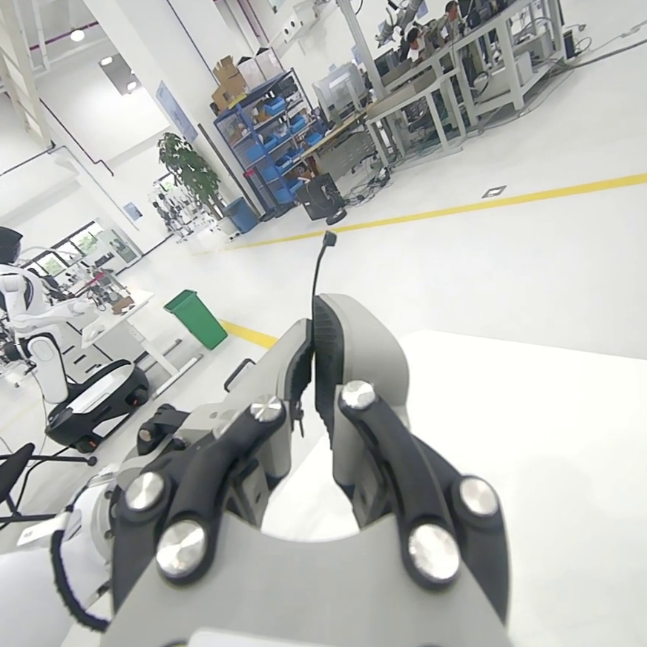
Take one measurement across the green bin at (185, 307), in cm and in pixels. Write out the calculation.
Physical size ≈ 48.8 cm
Edge pixels: (177, 296), (218, 343)
Apparent size = √((218 − 177)² + (343 − 296)²) = 62 px
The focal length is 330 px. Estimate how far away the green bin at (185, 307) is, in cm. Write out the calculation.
Depth = focal length × physical size ÷ apparent size = 330 × 48.8 ÷ 62 = 259.7 cm
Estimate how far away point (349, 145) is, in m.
4.096
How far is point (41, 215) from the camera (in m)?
5.886
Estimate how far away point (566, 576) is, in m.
0.253
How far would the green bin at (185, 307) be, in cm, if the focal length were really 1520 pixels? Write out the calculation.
Depth = focal length × physical size ÷ apparent size = 1520 × 48.8 ÷ 62 = 1196.4 cm
